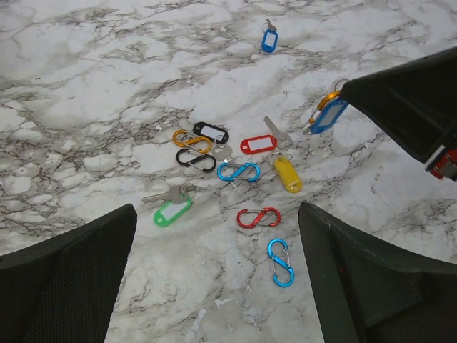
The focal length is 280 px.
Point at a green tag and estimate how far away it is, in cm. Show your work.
Pixel: (170, 211)
Endpoints: (166, 202), (178, 216)
Apparent size = √((178 − 166)² + (216 − 202)²) = 18 px
True size ≈ 2.2 cm
Depth = focal length × true size / apparent size = 280 × 2.2 / 18 = 34.2 cm
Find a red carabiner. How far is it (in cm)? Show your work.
Pixel: (262, 212)
Endpoints: (236, 219), (280, 215)
Apparent size = √((280 − 236)² + (219 − 215)²) = 44 px
True size ≈ 5.1 cm
Depth = focal length × true size / apparent size = 280 × 5.1 / 44 = 32.5 cm
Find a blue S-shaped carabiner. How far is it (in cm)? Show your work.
Pixel: (286, 266)
Endpoints: (276, 238), (285, 286)
Apparent size = √((285 − 276)² + (286 − 238)²) = 49 px
True size ≈ 5.2 cm
Depth = focal length × true size / apparent size = 280 × 5.2 / 49 = 29.7 cm
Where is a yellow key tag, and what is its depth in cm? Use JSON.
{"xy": [283, 166], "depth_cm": 34.9}
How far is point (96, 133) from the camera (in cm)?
35.4
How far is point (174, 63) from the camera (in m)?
0.41
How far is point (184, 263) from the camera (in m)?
0.30
